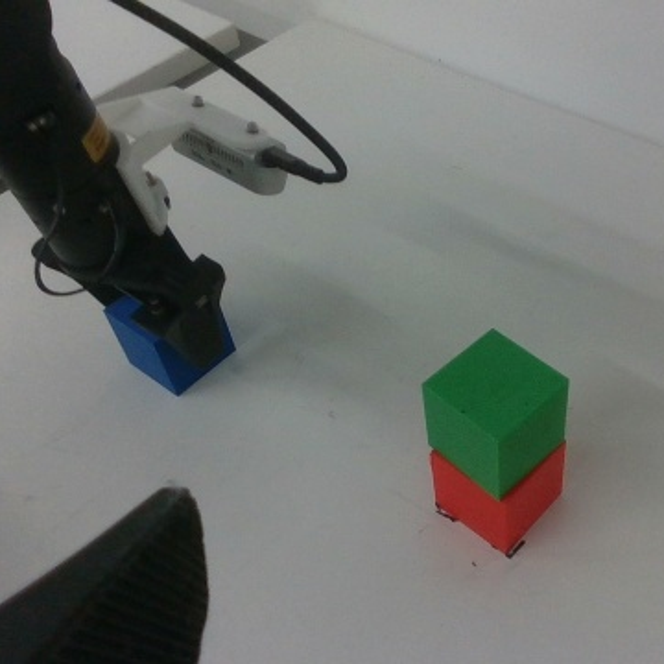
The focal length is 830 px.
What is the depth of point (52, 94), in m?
0.38
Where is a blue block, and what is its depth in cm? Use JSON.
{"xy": [155, 358], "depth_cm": 51.3}
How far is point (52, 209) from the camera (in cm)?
41.5
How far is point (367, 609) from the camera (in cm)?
43.1
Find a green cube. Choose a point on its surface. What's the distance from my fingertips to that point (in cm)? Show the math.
Where the fingertips would meet: pixel (458, 552), depth ~ 11.9 cm
Green cube: pixel (495, 395), depth ~ 38.5 cm
Ahead = object depth - fingertip depth = 38.5 - 11.9 = 26.6 cm
Right of the fingertips ~ 3.2 cm
Down from the fingertips ~ -0.1 cm
Total distance = sqrt(ahead**2 + right**2 + down**2) = sqrt(26.6**2 + 3.2**2 + (-0.1)**2) = 26.8 cm
